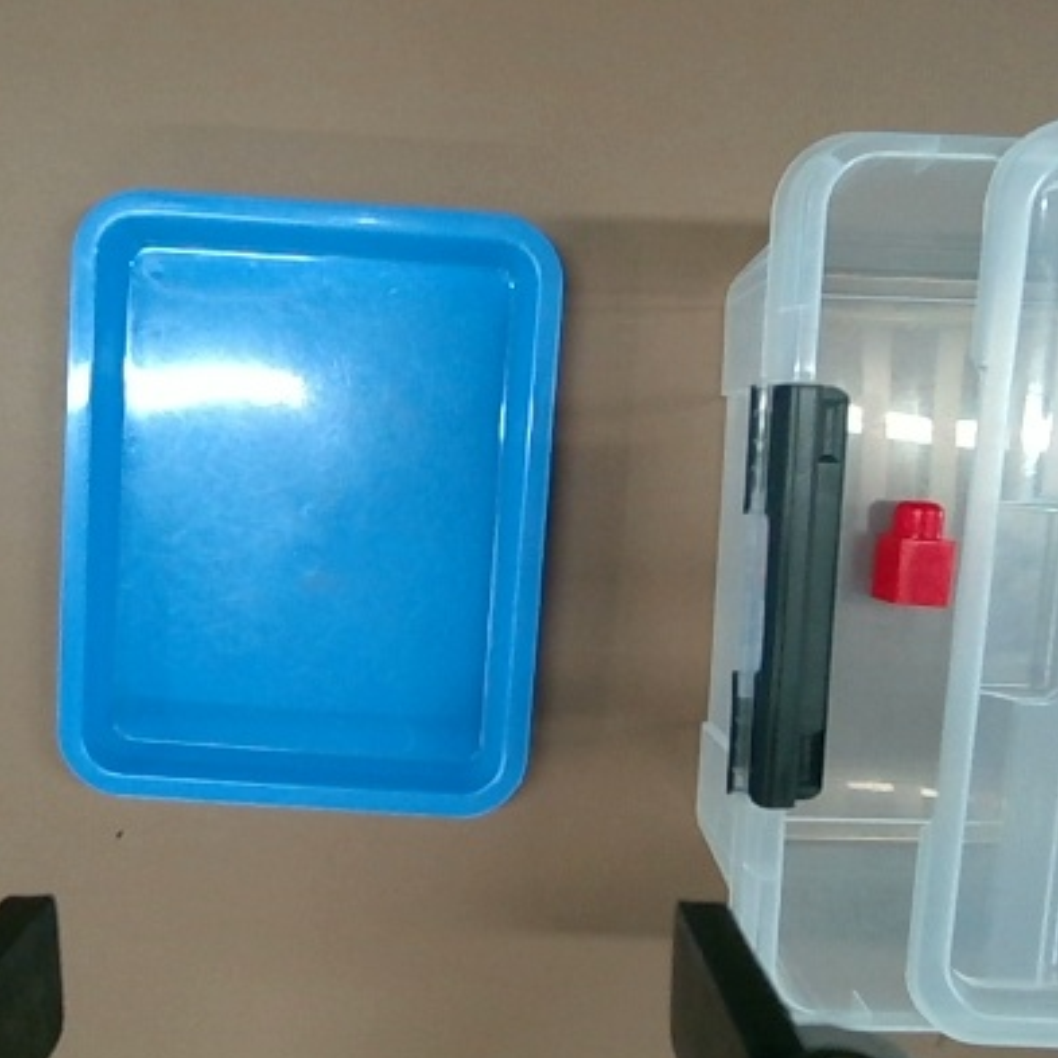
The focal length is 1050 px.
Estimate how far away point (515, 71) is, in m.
0.575
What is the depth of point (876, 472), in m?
0.599
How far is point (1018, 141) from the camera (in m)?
0.409
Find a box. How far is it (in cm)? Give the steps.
Location: (989, 354)
Edges: (990, 141), (990, 1040)
Apparent span = 1040 - 141 = 899 px
Actual span ≈ 38.3 cm
Distance = focal length · actual span / apparent span = 1050 · 38.3 / 899 = 44.7 cm
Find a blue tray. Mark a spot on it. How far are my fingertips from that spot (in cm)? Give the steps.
Where the fingertips would meet: pixel (365, 963), depth ≈ 16.4 cm
Blue tray: pixel (310, 424), depth ≈ 59.2 cm
Ahead = object depth - fingertip depth = 59.2 - 16.4 = 42.8 cm
Right of the fingertips ≈ -5.8 cm
Down from the fingertips ≈ -14.4 cm
Total distance = √(ahead² + right² + down²) = √(42.8² + (-5.8)² + (-14.4)²) = 45.5 cm
